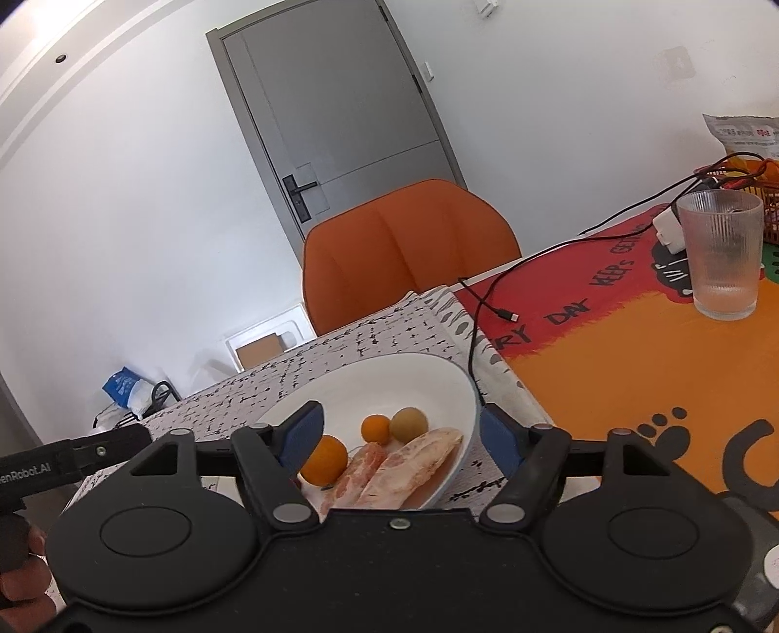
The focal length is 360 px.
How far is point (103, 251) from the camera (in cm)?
146.5
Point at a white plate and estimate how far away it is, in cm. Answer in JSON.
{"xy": [385, 385], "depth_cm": 30.9}
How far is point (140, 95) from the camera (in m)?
1.248
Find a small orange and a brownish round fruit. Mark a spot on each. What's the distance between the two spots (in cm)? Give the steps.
Small orange: pixel (328, 460), depth ≈ 23.2 cm
Brownish round fruit: pixel (409, 422), depth ≈ 24.8 cm
Difference in the image plane ≈ 6.0 cm
Depth difference = 24.8 − 23.2 = 1.6 cm
Distance = √(difference in the image plane² + depth difference²) = √(6.0² + 1.6²) = 6.2 cm
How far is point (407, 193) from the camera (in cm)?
82.8
